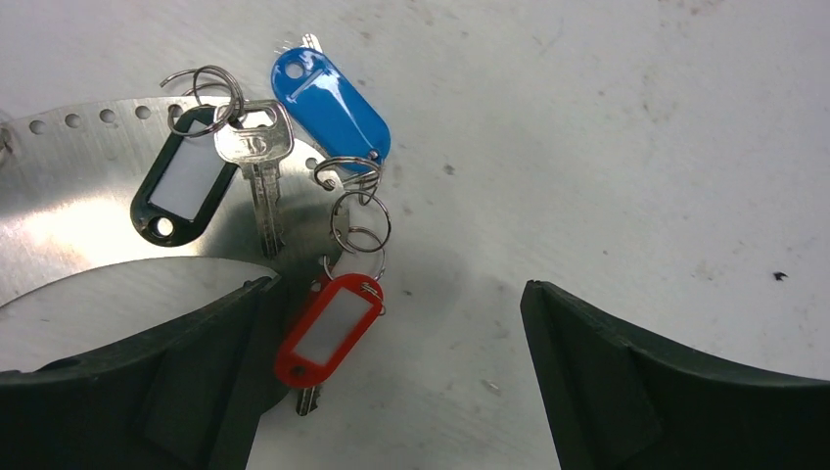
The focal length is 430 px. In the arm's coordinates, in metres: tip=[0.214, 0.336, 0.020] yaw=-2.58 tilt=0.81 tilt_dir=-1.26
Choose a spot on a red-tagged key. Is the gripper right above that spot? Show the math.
Red-tagged key: at (344, 310)
Spot straight below the gripper: (394, 278)
Error right in the picture ≈ -0.021 m
Error up in the picture ≈ -0.007 m
Picture right, in the arm's axes = (cos(yaw), sin(yaw)) = (cos(-2.58), sin(-2.58)) = (-0.846, -0.533)
Picture up, in the arm's axes = (-sin(yaw), cos(yaw)) = (0.533, -0.846)
Move = error right × picture right + error up × picture up = -0.021 × (-0.846, -0.533) + (-0.007) × (0.533, -0.846) = (0.014, 0.017) m
Goal = tip + move = (0.214, 0.336) + (0.014, 0.017) = (0.228, 0.353) m
Distance to move = √(0.014² + 0.017²) = 0.022 m
Lined up (within 0.02 m)? 0.022 ≥ 0.02, so no
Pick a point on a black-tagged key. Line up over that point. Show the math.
Black-tagged key: at (188, 178)
Spot straight below the gripper: (394, 278)
Error right in the picture ≈ -0.071 m
Error up in the picture ≈ 0.038 m
Picture right, in the arm's axes = (cos(yaw), sin(yaw)) = (cos(-2.58), sin(-2.58)) = (-0.846, -0.533)
Picture up, in the arm's axes = (-sin(yaw), cos(yaw)) = (0.533, -0.846)
Move = error right × picture right + error up × picture up = -0.071 × (-0.846, -0.533) + 0.038 × (0.533, -0.846) = (0.080, 0.006) m
Goal = tip + move = (0.214, 0.336) + (0.080, 0.006) = (0.294, 0.342) m
Distance to move = √(0.080² + 0.006²) = 0.080 m
Already lined up (within 0.02 m)? 0.080 ≥ 0.02, so no
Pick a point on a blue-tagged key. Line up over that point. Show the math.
Blue-tagged key: at (330, 108)
Spot straight below the gripper: (394, 278)
Error right in the picture ≈ -0.024 m
Error up in the picture ≈ 0.061 m
Picture right, in the arm's axes = (cos(yaw), sin(yaw)) = (cos(-2.58), sin(-2.58)) = (-0.846, -0.533)
Picture up, in the arm's axes = (-sin(yaw), cos(yaw)) = (0.533, -0.846)
Move = error right × picture right + error up × picture up = -0.024 × (-0.846, -0.533) + 0.061 × (0.533, -0.846) = (0.053, -0.039) m
Goal = tip + move = (0.214, 0.336) + (0.053, -0.039) = (0.267, 0.297) m
Distance to move = √(0.053² + (-0.039)²) = 0.066 m
Already lined up (within 0.02 m)? 0.066 ≥ 0.02, so no
